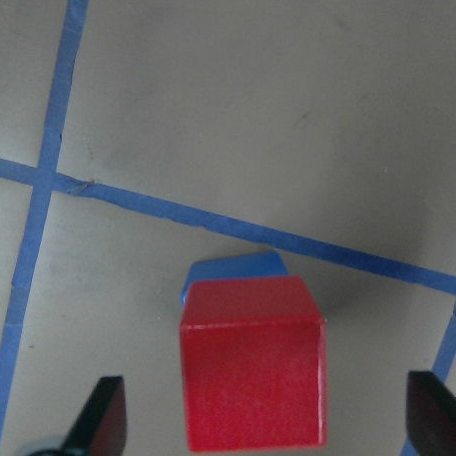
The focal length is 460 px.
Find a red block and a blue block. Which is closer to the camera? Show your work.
Red block: at (251, 331), depth ≈ 15.3 cm
Blue block: at (256, 265), depth ≈ 22.6 cm
Depths: 15.3 < 22.6
Closer: red block
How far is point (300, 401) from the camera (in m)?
0.157
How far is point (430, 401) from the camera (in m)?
0.127
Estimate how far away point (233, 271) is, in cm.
22.1
